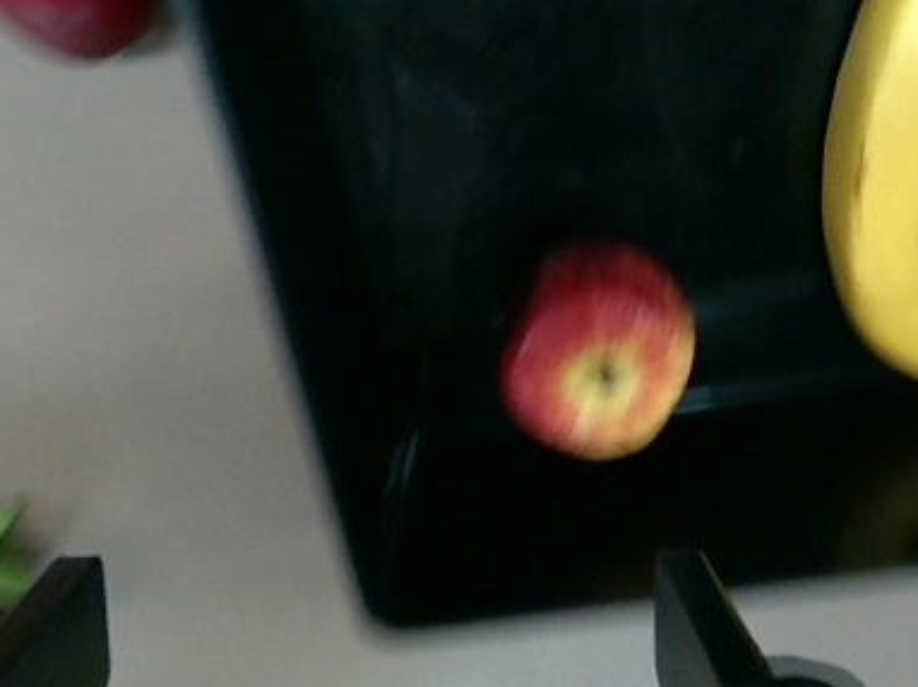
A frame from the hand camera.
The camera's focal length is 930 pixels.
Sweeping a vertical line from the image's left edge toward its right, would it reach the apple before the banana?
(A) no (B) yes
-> (B)
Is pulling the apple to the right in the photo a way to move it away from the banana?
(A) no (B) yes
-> (A)
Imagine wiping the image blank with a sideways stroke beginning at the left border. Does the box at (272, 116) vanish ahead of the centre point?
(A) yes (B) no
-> (A)
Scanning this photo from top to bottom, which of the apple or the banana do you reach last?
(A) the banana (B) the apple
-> (B)
